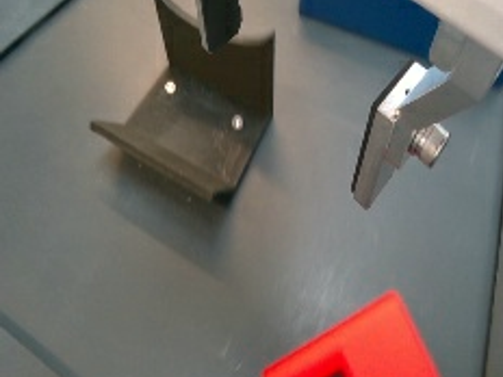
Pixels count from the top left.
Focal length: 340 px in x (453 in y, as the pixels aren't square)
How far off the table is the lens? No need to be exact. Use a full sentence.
The lens's height over the table is 246 mm.
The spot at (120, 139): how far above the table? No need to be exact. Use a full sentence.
Measured up from the table, the spot at (120, 139) is at 37 mm.
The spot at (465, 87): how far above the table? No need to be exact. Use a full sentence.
The spot at (465, 87) is 185 mm above the table.
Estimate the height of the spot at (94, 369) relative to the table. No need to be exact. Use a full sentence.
Measured up from the table, the spot at (94, 369) is at 0 mm.
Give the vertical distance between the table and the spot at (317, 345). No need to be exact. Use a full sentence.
Measured up from the table, the spot at (317, 345) is at 18 mm.
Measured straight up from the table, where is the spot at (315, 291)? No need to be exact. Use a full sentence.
Relative to the table, the height of the spot at (315, 291) is 0 mm.
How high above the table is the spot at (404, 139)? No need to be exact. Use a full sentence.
The spot at (404, 139) is 164 mm above the table.
